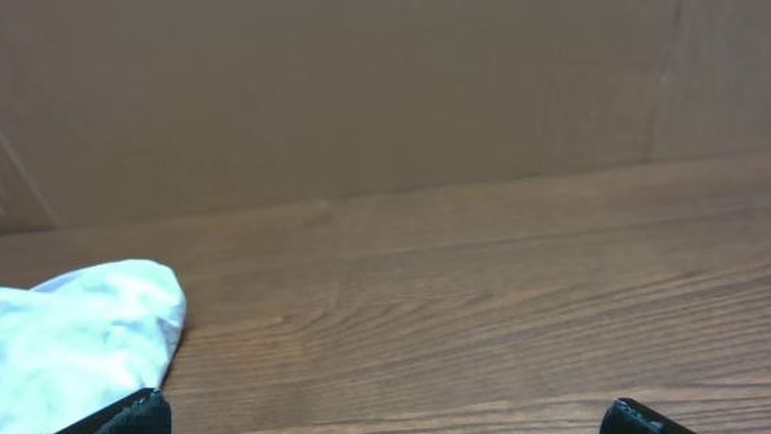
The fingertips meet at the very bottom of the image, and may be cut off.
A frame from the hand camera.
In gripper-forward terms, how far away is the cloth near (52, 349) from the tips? 17.8 cm
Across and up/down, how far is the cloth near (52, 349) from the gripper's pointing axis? left 23.1 cm, down 12.2 cm
